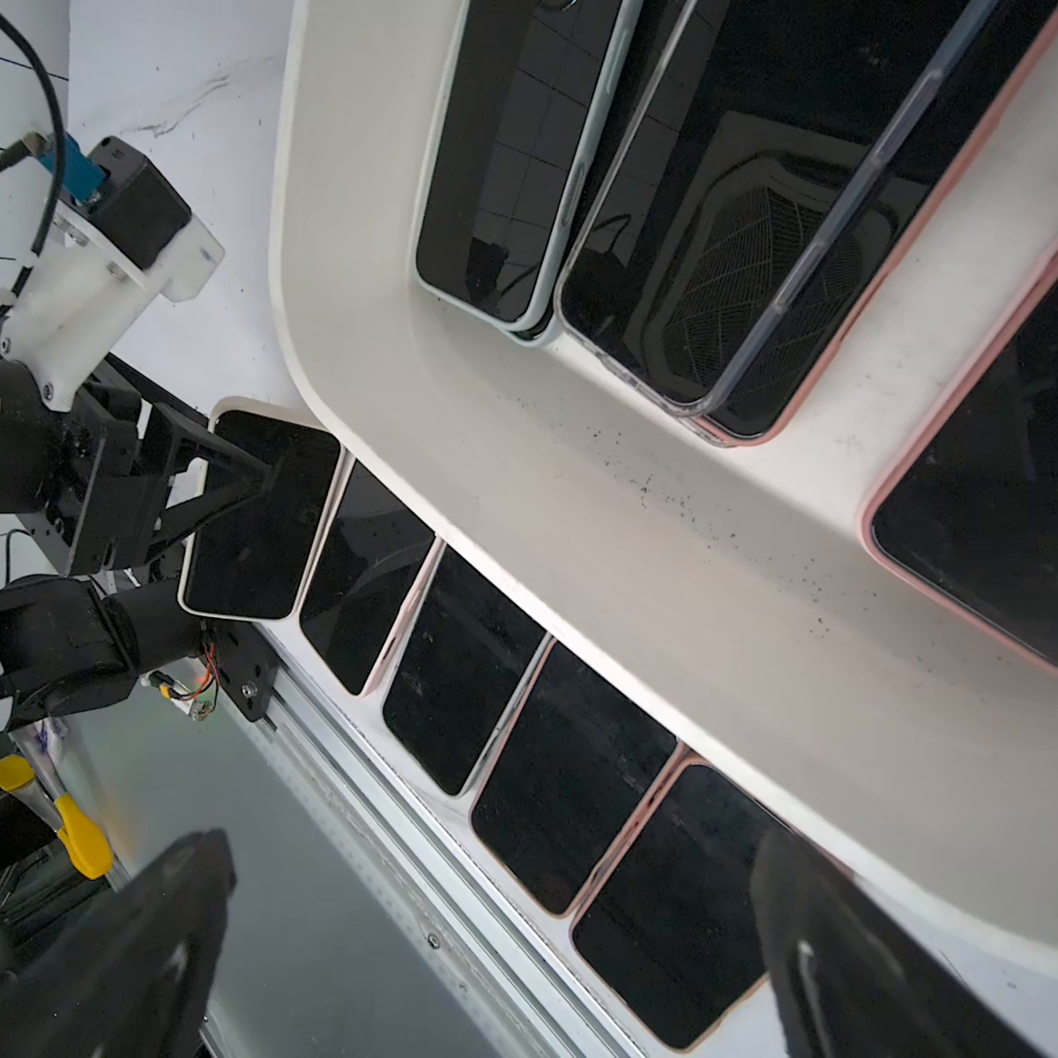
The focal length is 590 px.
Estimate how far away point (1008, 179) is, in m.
0.173
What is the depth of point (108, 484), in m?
0.227
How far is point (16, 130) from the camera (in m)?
0.492
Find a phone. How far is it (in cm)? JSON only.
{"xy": [253, 548], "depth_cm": 40.9}
